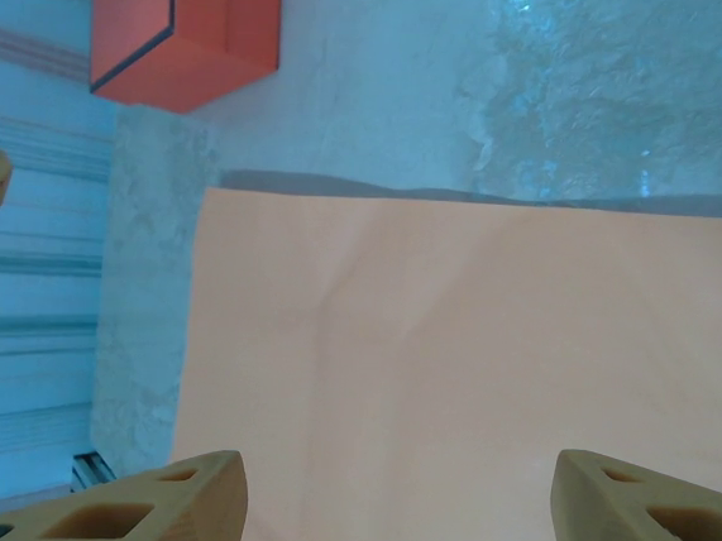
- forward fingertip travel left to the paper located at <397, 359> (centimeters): 14
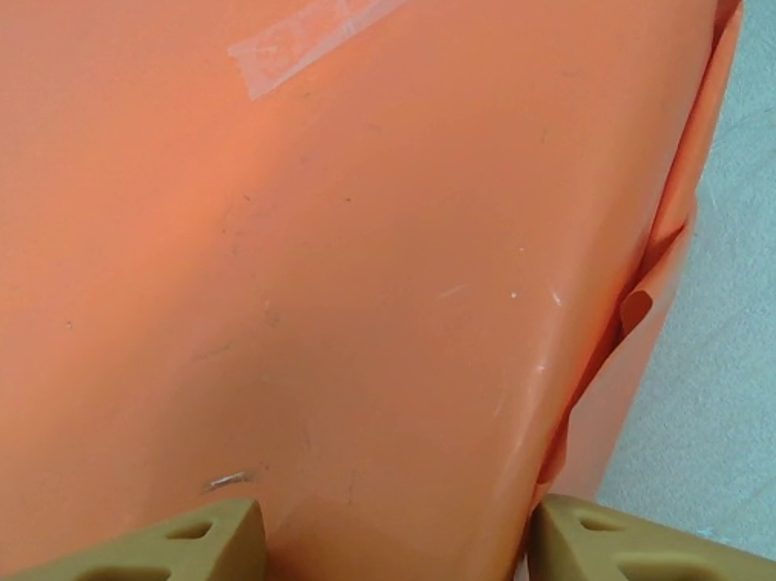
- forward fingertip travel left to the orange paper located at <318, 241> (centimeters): 3
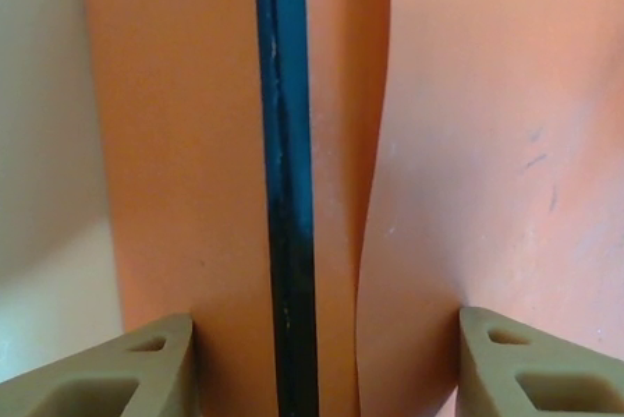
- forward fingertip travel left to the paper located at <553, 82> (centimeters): 2
